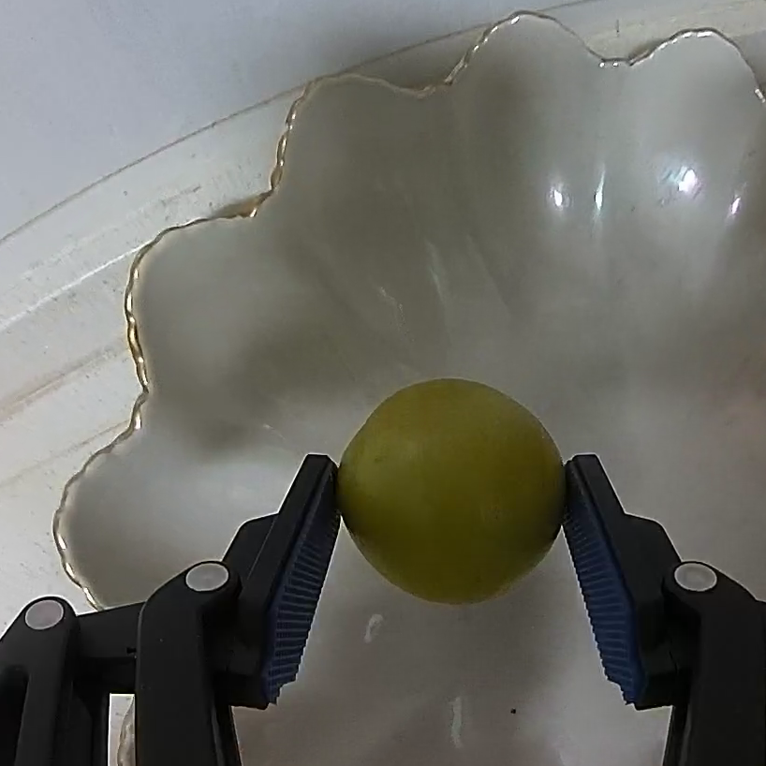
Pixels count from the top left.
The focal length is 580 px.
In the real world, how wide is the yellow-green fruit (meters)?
0.042 metres.
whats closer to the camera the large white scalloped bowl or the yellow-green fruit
The yellow-green fruit.
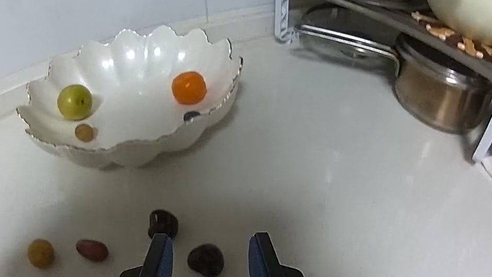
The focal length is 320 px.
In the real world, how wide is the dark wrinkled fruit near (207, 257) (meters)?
0.029 metres.
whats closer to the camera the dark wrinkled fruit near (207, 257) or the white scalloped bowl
The dark wrinkled fruit.
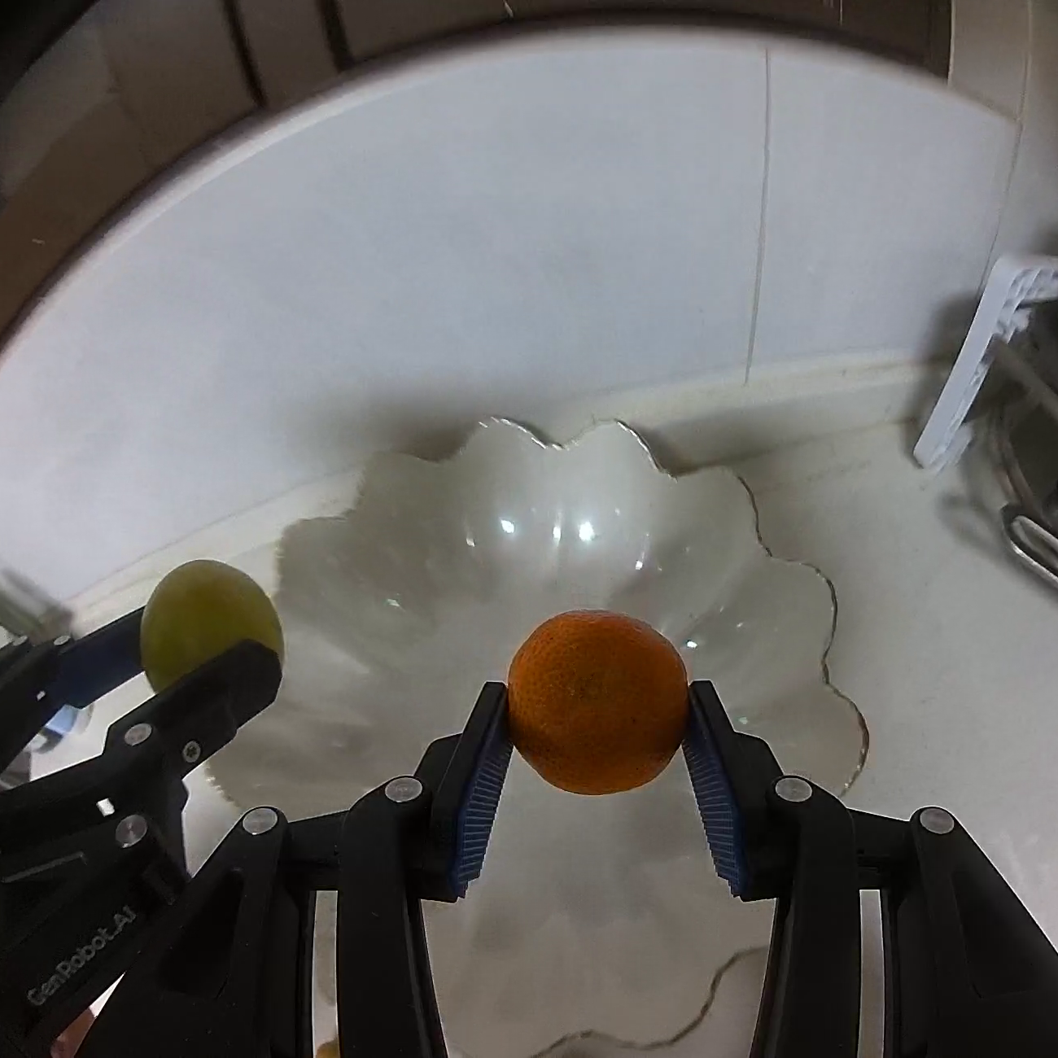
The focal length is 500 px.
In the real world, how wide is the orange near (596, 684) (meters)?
0.039 metres.
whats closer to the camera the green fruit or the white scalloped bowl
The green fruit.
